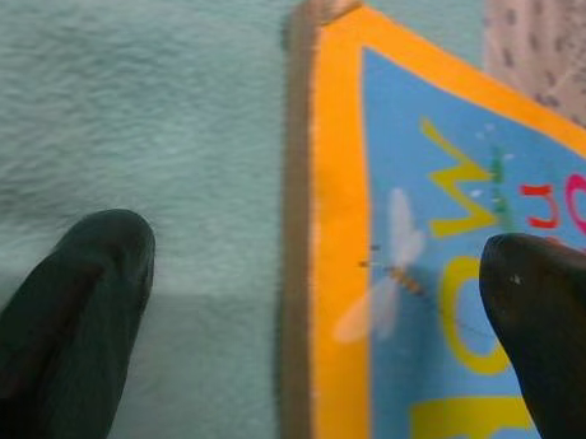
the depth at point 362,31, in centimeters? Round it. 12 cm
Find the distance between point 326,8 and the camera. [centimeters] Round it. 12 cm
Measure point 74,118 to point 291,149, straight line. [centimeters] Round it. 4 cm
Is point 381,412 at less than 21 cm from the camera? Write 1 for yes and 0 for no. 1
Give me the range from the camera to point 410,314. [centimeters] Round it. 11 cm
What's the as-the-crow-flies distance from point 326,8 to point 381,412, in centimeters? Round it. 9 cm
